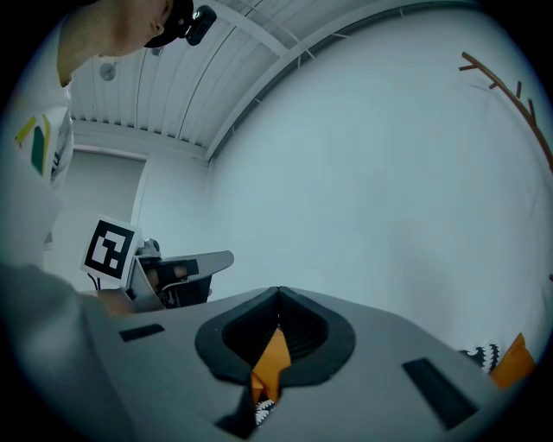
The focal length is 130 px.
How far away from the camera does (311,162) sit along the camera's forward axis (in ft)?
2.145

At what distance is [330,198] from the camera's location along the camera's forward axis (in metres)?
0.563

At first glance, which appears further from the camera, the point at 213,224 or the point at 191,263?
the point at 213,224

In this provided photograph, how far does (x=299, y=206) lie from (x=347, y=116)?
0.539 m

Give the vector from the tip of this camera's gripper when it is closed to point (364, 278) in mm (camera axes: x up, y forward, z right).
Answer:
(-167, 316, 330)

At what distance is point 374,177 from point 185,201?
6.844 feet

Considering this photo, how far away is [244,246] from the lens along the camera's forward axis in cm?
97.4

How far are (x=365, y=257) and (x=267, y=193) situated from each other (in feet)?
2.251

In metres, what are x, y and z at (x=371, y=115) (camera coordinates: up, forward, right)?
(0.489, 0.430, 0.425)

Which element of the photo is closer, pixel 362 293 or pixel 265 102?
pixel 362 293

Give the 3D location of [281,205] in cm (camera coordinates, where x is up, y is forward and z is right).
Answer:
(9.4, 77.6, 1.3)

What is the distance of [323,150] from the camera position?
0.606m

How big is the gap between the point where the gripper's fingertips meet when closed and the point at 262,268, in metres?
0.752

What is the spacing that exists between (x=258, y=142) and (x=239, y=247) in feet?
3.056

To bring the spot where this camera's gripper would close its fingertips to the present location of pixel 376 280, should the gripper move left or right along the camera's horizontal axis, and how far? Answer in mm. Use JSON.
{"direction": "right", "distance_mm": 364}

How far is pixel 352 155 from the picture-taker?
49.8 centimetres

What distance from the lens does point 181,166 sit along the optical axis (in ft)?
5.562

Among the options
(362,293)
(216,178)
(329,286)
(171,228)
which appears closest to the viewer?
(362,293)

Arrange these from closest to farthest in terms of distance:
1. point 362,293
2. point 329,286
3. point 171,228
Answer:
point 362,293, point 329,286, point 171,228

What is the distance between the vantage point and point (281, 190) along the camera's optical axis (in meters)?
0.793

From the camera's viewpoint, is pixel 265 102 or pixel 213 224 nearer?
pixel 265 102

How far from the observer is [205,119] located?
55.14 inches

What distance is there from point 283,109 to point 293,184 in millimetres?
724

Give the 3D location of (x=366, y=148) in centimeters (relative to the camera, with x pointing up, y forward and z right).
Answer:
(30.6, 45.3, 37.2)

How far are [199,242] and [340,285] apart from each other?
5.751ft

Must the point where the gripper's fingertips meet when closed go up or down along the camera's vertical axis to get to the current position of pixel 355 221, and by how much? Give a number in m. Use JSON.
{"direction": "up", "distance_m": 0.050}

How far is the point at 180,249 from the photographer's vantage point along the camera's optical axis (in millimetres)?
1429
